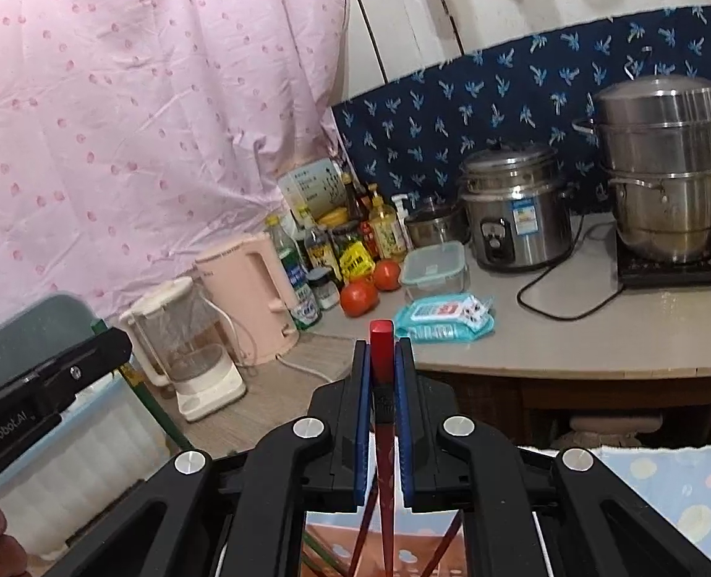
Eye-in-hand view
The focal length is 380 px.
Could you check which is nearer to the camera, the surface at [536, 265] or the surface at [193, 348]? Format: JSON
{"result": "surface at [193, 348]"}
I'd like the distance from the camera to the surface at [308, 180]. Answer in m. Format: JSON
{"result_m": 1.160}
How far back from the lens is the surface at [343, 53], in m? Format: JSON
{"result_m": 1.159}
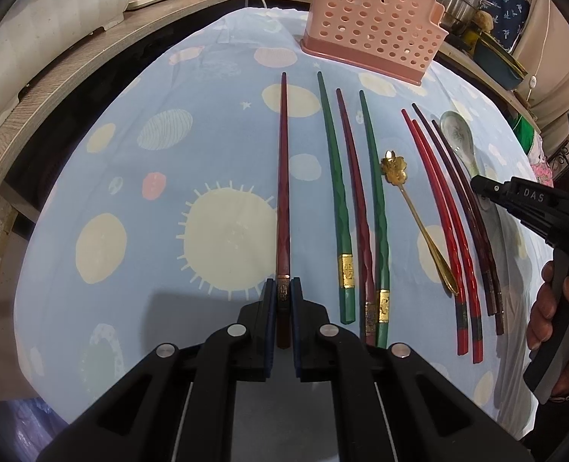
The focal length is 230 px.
Could you check which is nearer to the camera, the surface at [389, 37] or the surface at [219, 32]? Format: JSON
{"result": "surface at [389, 37]"}
I'd like the distance from the camera to the surface at [82, 198]. Answer in m. Format: JSON
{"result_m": 0.127}
How far back from the lens is the surface at [433, 312], in m? Format: JSON
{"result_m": 0.128}
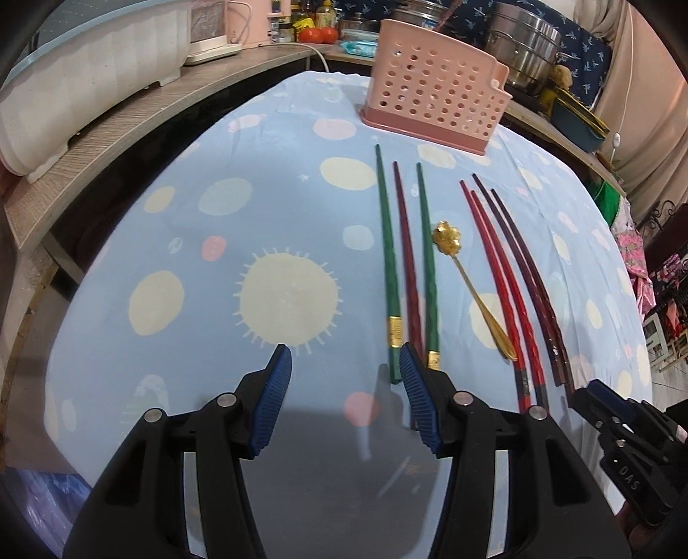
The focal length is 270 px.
Could you check which is nearer to the camera, the surface at [361, 334] or the surface at [359, 87]? Format: JSON
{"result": "surface at [361, 334]"}
I'd like the distance from the camera to the surface at [419, 266]. Answer in m. Format: JSON
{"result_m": 0.186}
How far back from the lens is the surface at [406, 90], in m? Format: JSON
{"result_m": 0.251}
